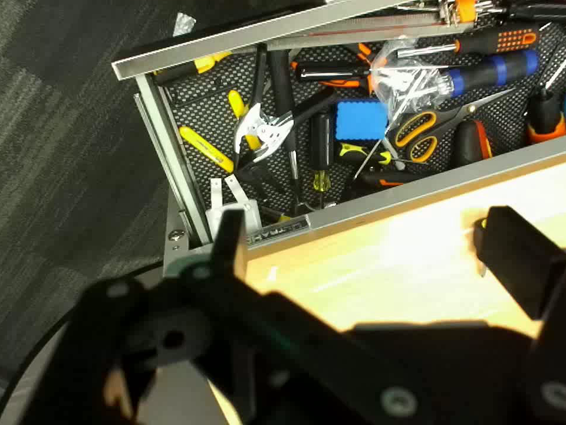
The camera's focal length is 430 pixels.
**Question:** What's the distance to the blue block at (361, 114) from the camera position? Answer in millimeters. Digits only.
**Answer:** 556

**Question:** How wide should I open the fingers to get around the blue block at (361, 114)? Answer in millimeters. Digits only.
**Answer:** 68

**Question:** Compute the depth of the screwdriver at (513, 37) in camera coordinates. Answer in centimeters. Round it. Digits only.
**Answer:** 56

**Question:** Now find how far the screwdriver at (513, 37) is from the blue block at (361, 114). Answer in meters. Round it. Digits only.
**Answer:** 0.22

